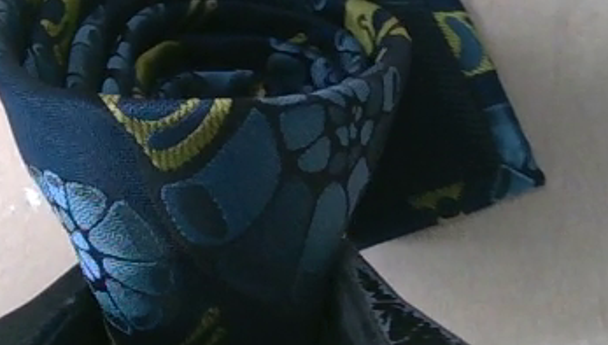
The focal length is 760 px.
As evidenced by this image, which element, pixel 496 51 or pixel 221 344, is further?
pixel 496 51

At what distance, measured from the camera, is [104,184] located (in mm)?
92

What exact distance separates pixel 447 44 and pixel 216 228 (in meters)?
0.09

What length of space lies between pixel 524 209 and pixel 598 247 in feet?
0.06

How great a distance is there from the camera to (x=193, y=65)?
0.507 feet

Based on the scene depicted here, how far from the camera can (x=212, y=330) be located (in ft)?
0.35

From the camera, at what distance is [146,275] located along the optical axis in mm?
100

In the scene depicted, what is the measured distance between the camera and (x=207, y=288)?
4.06 inches

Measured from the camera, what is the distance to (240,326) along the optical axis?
10.9 cm

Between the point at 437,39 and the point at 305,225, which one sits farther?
the point at 437,39

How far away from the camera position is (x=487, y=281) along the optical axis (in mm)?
184

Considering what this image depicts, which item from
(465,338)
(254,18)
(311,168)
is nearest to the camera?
(311,168)

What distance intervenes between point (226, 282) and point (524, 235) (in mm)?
97

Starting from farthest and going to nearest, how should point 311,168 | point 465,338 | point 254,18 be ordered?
point 465,338, point 254,18, point 311,168

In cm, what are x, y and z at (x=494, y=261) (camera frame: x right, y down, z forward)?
(4.5, 2.1, 18.3)

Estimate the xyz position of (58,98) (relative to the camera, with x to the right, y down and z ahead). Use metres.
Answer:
(-0.029, -0.009, 0.088)

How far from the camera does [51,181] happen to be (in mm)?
96

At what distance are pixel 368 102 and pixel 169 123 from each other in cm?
3.0

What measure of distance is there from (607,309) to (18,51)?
137 millimetres

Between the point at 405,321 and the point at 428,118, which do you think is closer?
the point at 405,321

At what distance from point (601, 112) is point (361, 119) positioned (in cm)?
8.4

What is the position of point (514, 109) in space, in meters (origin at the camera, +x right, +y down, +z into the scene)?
(0.048, -0.014, 0.173)

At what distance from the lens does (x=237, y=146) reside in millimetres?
91
